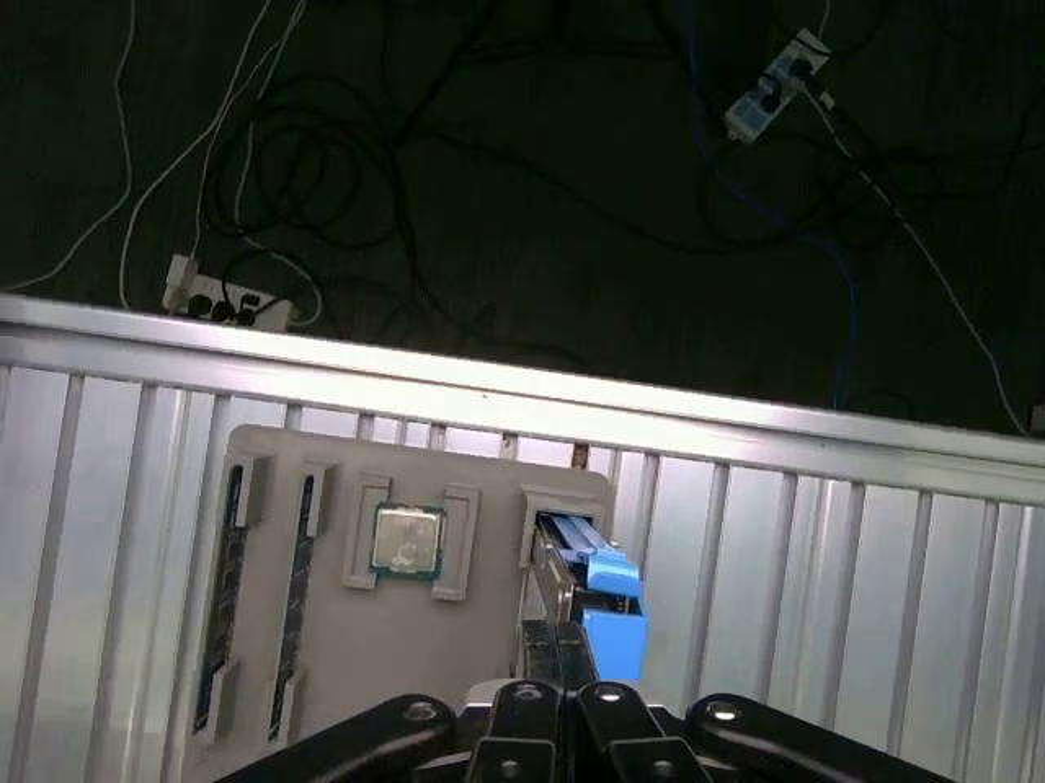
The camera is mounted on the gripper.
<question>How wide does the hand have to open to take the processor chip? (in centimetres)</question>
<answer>around 3.5 centimeters</answer>
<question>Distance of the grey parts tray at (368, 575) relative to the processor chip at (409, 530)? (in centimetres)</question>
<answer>around 3.2 centimeters</answer>
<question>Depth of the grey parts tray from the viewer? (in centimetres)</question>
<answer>around 33.7 centimeters</answer>
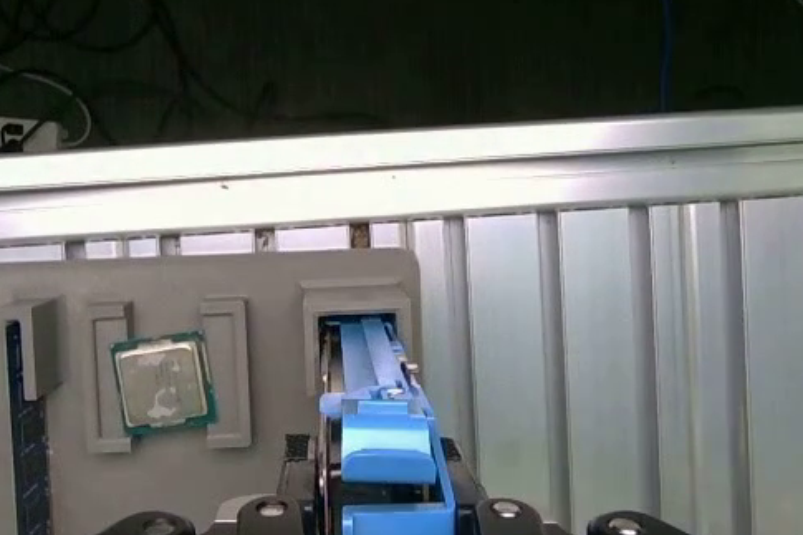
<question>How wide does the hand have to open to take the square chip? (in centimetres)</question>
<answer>around 3.5 centimeters</answer>
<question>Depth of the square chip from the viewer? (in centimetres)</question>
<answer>around 25.6 centimeters</answer>
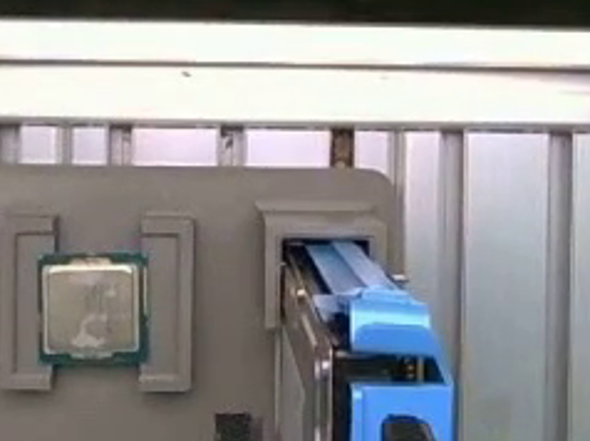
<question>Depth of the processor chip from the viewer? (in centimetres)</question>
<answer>around 33.1 centimeters</answer>
